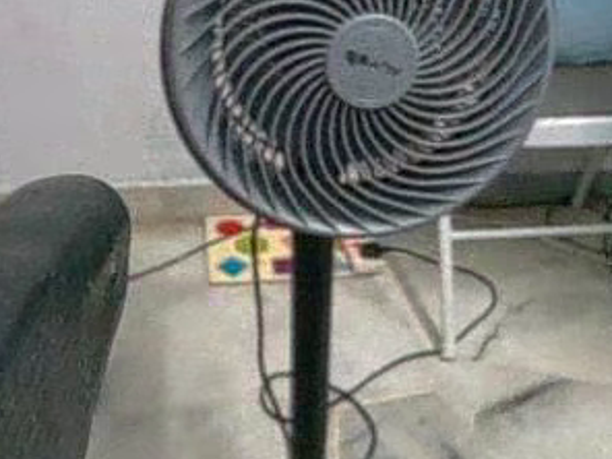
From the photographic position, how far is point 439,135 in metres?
0.58

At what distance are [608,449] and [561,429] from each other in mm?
67

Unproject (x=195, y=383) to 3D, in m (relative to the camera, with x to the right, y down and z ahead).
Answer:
(-0.158, 0.219, 1.226)

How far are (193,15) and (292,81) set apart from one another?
7.9 centimetres

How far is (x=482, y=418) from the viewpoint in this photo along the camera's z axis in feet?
3.88

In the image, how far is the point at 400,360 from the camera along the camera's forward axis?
1.27 metres

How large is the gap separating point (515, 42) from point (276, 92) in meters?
0.17

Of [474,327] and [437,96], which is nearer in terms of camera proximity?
[437,96]

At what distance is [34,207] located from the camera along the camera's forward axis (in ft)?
0.28

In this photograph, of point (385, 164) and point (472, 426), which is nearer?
point (385, 164)

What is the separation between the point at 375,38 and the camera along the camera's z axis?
53.9 cm

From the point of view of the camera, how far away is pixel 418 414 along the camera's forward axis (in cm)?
118.4

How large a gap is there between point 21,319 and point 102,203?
0.03 m

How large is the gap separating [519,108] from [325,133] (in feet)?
0.45

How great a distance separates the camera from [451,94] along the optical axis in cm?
57.5

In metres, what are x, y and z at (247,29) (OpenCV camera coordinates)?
(-0.038, -0.128, 0.533)

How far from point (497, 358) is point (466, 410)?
12.5cm

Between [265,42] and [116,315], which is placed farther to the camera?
[265,42]

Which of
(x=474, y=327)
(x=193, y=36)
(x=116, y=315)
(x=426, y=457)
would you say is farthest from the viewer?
(x=474, y=327)

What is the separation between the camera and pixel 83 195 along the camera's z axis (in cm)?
9.1

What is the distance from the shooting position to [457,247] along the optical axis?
1514 mm

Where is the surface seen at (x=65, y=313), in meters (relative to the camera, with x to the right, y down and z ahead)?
(-0.022, 0.007, 0.077)

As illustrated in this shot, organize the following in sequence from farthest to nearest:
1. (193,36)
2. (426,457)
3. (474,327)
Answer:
(474,327), (426,457), (193,36)
